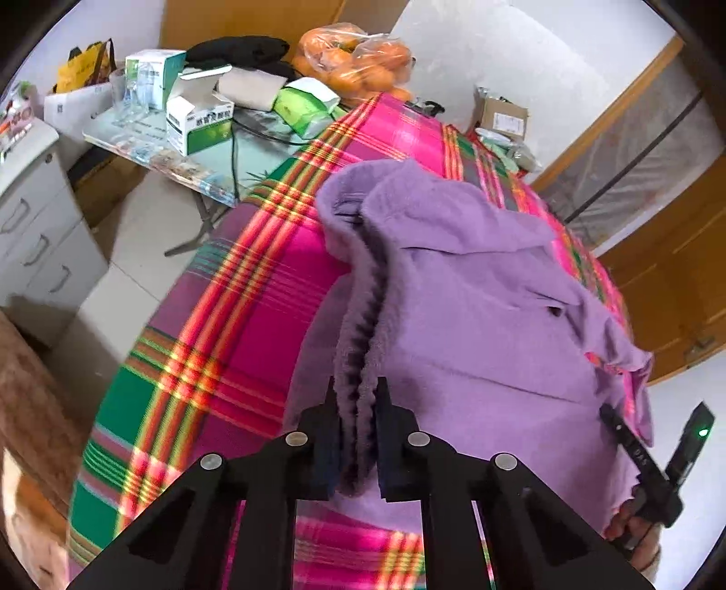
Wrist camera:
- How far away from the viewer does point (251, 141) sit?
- 0.371 m.
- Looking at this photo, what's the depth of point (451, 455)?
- 0.070 m.
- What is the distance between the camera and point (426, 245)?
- 0.201 m.
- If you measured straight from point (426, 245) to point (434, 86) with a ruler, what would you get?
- 1.223 m.
